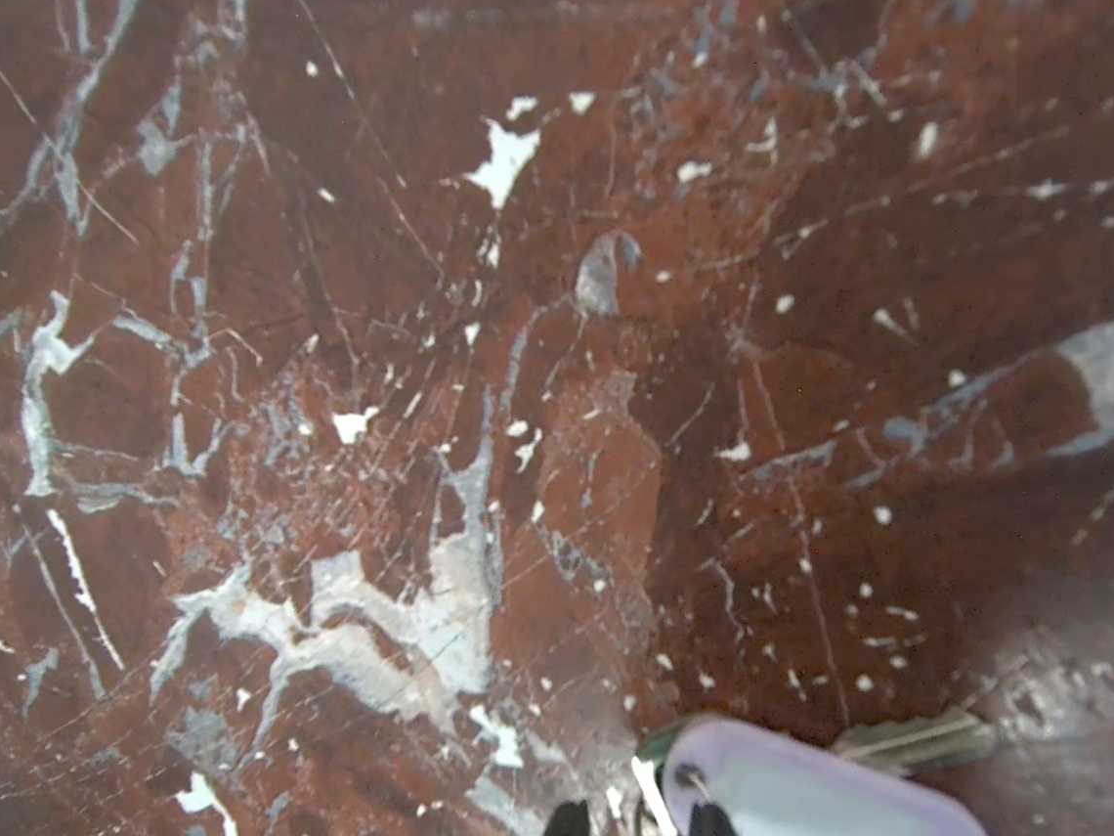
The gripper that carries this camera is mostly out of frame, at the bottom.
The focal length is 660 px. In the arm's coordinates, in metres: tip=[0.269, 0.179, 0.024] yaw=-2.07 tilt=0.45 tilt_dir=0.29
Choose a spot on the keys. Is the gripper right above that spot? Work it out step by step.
Keys: pixel (826, 822)
Going straight down, the gripper lands at: (655, 766)
Error right in the image ~ 0.027 m
Error up in the image ~ 0.000 m
Image right, in the arm's axes = (cos(yaw), sin(yaw)) = (cos(-2.07), sin(-2.07)) = (-0.479, -0.878)
Image up, in the arm's axes = (-sin(yaw), cos(yaw)) = (0.878, -0.479)
Move = error right * image right + error up * image up = 0.027 * (-0.479, -0.878) + 0.000 * (0.878, -0.479) = (-0.013, -0.024) m
Target = tip + move = (0.269, 0.179) + (-0.013, -0.024) = (0.256, 0.155) m
Distance to move = sqrt((-0.013)**2 + (-0.024)**2) = 0.027 m
Lined up (within 0.02 m)? 0.027 >= 0.02, so no
